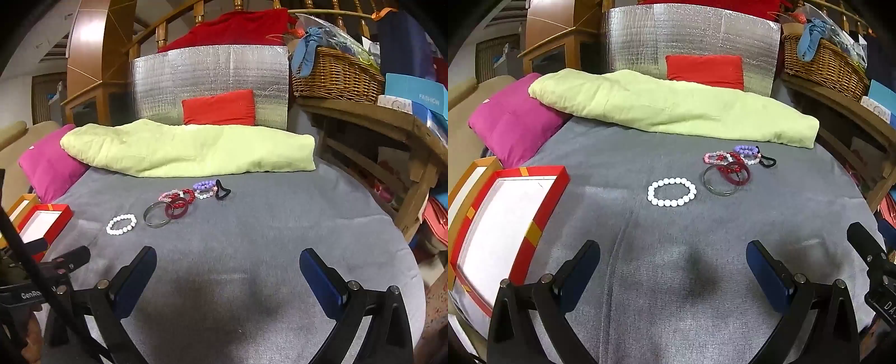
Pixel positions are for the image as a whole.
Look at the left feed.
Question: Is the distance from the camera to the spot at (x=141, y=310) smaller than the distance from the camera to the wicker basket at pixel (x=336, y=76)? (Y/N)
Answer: Y.

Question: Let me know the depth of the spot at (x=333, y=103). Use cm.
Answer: The depth is 47.0 cm.

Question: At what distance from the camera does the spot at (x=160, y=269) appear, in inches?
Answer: Estimated at 8.1 in.

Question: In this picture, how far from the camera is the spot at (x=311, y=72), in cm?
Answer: Depth: 47.2 cm.

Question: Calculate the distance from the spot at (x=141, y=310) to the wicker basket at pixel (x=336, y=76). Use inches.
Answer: 30.6 in

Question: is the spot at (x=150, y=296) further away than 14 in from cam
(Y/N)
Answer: N.

